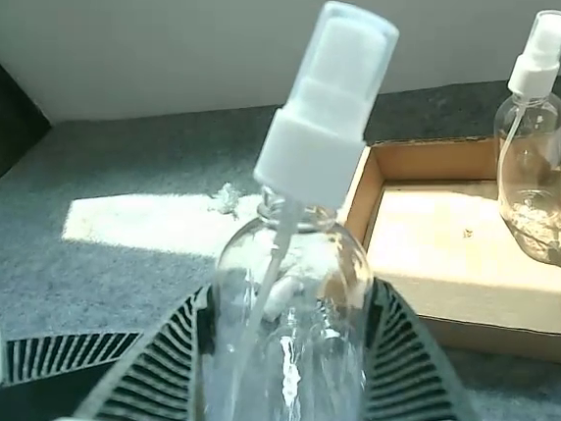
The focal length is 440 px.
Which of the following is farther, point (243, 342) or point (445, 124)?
point (445, 124)

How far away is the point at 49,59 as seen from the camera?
2.051 feet

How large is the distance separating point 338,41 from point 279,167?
0.030m

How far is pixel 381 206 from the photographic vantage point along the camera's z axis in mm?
366

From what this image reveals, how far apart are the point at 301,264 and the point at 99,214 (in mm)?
459

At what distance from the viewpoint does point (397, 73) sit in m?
0.457

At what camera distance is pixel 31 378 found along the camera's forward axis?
0.426 ft

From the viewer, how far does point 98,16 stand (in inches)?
21.19

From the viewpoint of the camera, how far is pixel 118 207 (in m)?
0.512

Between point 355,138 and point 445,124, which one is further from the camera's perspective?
point 445,124

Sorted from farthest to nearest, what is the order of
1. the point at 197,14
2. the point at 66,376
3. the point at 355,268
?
1. the point at 197,14
2. the point at 66,376
3. the point at 355,268

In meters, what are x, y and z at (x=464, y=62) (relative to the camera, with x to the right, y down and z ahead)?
(0.179, -0.144, 0.424)

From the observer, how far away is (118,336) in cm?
16.0

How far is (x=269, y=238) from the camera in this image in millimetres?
110

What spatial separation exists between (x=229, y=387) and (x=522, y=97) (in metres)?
0.229

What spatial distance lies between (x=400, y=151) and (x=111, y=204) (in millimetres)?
337

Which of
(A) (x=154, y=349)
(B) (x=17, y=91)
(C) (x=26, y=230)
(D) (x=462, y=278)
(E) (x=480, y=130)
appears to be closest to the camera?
(A) (x=154, y=349)

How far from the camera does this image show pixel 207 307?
109mm

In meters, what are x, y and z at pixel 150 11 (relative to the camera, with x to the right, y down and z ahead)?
(-0.145, -0.223, 0.507)

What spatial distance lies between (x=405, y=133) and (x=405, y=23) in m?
0.104

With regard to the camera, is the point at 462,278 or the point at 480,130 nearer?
the point at 462,278

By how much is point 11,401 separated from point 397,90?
0.441 metres

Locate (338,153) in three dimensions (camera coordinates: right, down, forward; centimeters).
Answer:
(1.3, -1.3, 10.1)
